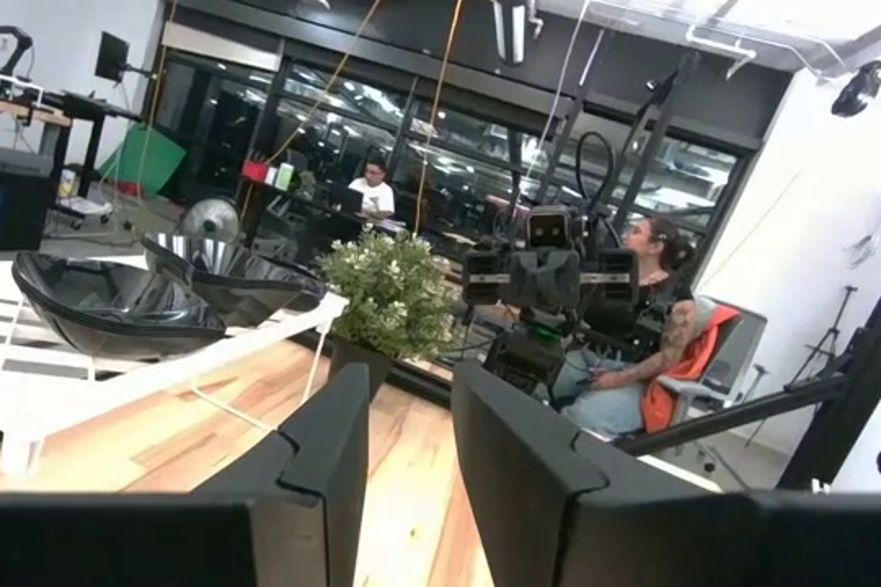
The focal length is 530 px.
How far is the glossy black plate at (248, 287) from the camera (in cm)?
36.0
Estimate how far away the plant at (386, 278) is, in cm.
66.4
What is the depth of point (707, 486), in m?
0.789
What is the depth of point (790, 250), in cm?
375.2
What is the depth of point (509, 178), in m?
4.152
